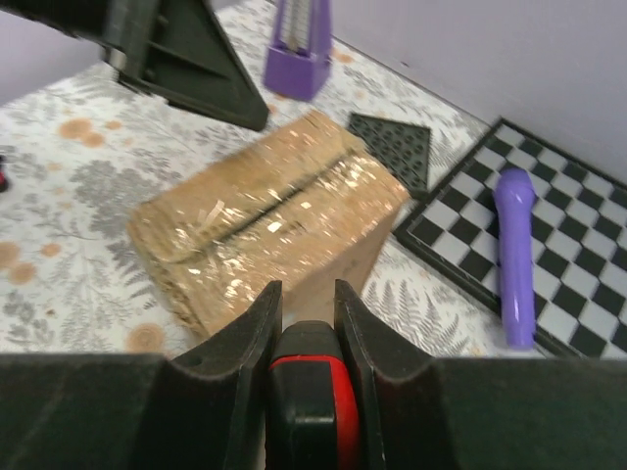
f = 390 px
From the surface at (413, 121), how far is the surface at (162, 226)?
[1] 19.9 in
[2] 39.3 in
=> 1
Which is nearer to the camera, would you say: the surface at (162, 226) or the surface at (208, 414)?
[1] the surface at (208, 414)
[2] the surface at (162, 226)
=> 1
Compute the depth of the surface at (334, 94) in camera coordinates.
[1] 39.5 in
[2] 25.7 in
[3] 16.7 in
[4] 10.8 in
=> 2
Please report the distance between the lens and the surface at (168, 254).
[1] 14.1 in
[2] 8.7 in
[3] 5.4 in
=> 2
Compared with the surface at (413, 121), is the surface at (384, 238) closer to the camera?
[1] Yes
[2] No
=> 1
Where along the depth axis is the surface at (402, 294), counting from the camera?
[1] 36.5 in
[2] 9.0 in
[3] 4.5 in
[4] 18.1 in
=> 4
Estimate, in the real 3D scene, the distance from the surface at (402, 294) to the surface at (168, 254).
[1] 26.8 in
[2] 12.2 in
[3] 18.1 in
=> 2
